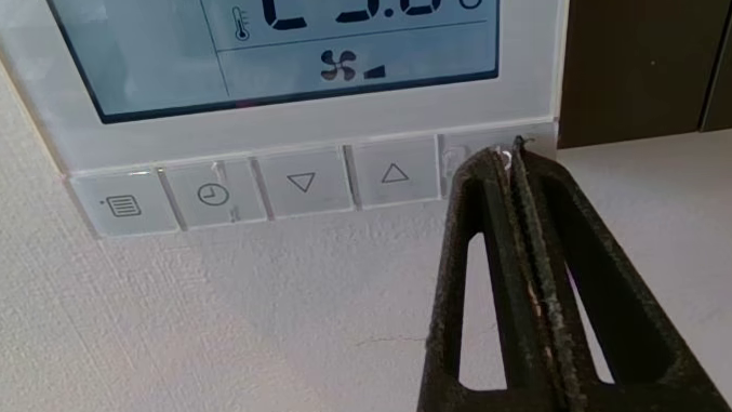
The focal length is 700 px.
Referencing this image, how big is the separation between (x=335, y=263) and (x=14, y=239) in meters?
0.06

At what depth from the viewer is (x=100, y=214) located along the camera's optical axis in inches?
4.92

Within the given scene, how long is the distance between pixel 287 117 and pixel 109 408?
100 mm

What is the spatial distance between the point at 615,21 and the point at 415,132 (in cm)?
3.8

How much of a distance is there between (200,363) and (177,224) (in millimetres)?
52

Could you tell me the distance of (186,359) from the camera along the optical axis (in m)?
0.17

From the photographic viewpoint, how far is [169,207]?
125 mm

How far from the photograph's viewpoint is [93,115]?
0.11 meters

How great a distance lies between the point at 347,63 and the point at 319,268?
5.7 centimetres

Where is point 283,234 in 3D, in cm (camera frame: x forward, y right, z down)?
(14.6, -1.7, 0.6)

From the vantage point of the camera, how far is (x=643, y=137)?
0.13m

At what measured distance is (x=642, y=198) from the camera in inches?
5.79

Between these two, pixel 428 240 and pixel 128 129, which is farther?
pixel 428 240

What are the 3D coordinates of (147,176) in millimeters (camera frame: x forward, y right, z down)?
(121, -37, -5)

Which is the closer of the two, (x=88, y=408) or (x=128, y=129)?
(x=128, y=129)

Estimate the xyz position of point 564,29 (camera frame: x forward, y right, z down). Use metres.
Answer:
(0.106, 0.031, -0.027)

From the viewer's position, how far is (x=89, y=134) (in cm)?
11.5

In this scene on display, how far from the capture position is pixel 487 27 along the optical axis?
0.10 metres

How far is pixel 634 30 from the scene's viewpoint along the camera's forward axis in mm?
114

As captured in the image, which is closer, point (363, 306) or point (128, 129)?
point (128, 129)

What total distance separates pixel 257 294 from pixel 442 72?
71 millimetres
